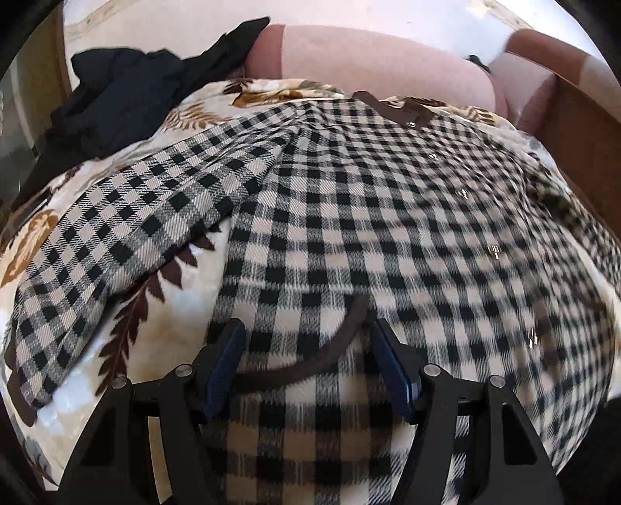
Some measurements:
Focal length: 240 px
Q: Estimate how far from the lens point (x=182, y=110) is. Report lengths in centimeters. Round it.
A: I'd say 35 centimetres.
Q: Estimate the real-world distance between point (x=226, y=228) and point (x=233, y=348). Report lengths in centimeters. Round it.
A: Best guess: 12 centimetres.
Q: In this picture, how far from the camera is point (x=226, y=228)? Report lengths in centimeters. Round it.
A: Close to 18 centimetres.
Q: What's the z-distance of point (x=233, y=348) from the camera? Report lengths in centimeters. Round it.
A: 9 centimetres or so.
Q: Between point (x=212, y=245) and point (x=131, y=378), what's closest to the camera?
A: Looks like point (x=131, y=378).
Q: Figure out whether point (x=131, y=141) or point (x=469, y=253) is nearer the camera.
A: Point (x=469, y=253) sits closer.
